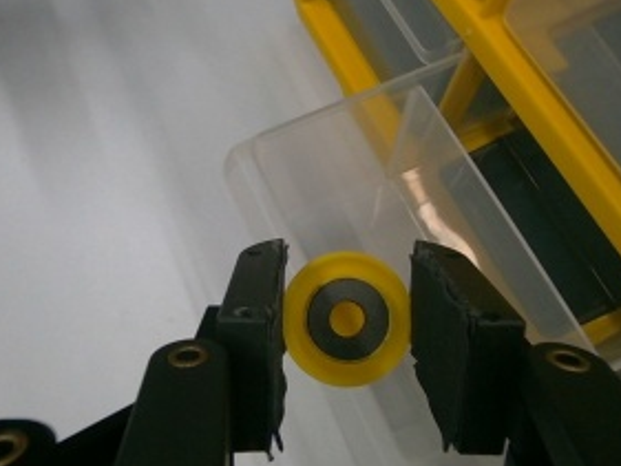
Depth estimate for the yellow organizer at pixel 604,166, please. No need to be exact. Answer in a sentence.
I'd say 6 inches.

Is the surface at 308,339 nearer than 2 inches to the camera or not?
nope

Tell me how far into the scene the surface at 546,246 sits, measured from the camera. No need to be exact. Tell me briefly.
Somewhere near 10 inches.

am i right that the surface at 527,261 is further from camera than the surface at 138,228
nope

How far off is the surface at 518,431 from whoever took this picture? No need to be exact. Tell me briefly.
3 inches, roughly.

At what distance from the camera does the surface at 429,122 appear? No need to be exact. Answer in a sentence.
I'd estimate 7 inches.

